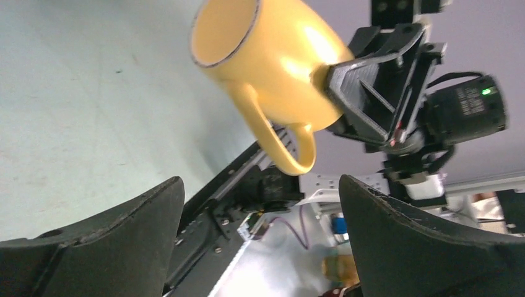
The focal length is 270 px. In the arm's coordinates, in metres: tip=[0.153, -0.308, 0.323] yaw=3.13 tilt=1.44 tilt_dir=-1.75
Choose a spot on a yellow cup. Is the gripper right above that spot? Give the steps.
Yellow cup: pixel (267, 46)
Where the gripper would land: (61, 238)
Error right in the picture ≈ -0.036 m (measured in the arm's xy plane; from this camera angle, the point appears right of the landing spot)
Error up in the picture ≈ 0.053 m
Picture right, in the arm's axes = (cos(yaw), sin(yaw)) = (cos(3.13), sin(3.13)) = (-1.000, 0.012)
Picture up, in the arm's axes = (-sin(yaw), cos(yaw)) = (-0.012, -1.000)
Move = error right × picture right + error up × picture up = -0.036 × (-1.000, 0.012) + 0.053 × (-0.012, -1.000) = (0.035, -0.053) m
Target = tip + move = (0.153, -0.308) + (0.035, -0.053) = (0.188, -0.361) m
Distance to move = √(0.035² + (-0.053)²) = 0.064 m
Lined up (within 0.02 m)? 0.064 ≥ 0.02, so no
